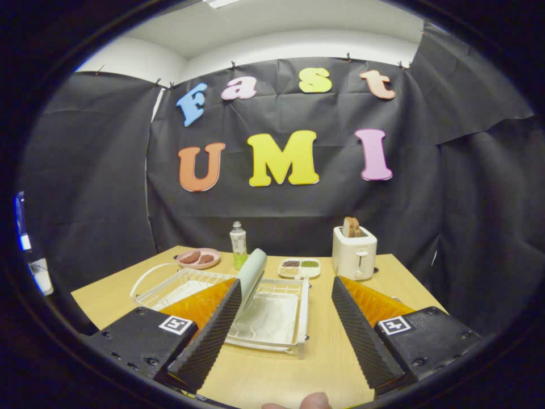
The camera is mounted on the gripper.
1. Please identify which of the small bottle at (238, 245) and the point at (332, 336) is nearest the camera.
The point at (332, 336).
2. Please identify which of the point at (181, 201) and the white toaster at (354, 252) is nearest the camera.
The white toaster at (354, 252).
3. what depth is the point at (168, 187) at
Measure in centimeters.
89.5 cm.
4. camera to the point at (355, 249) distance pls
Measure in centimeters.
49.7 cm.
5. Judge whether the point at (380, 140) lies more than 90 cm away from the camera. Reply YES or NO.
NO.
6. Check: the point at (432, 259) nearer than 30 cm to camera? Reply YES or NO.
NO.
